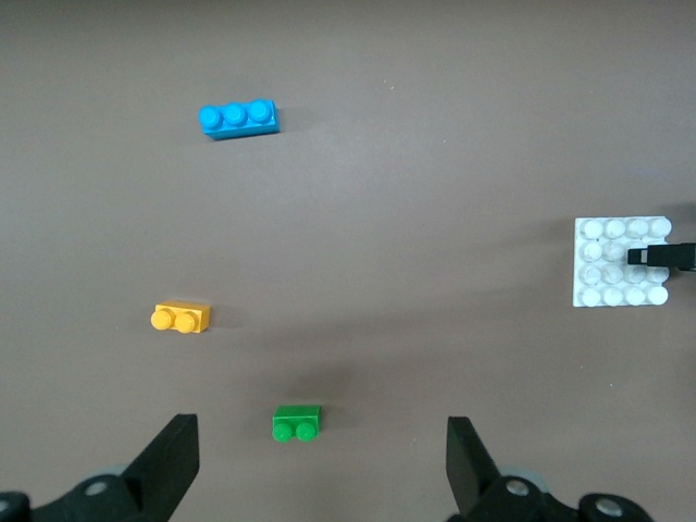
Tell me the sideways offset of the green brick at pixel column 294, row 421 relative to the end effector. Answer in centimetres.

6.9 cm left.

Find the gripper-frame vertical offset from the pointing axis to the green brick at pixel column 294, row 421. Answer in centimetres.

18.9 cm down.

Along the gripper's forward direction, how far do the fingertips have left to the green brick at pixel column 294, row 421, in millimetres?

402 mm.

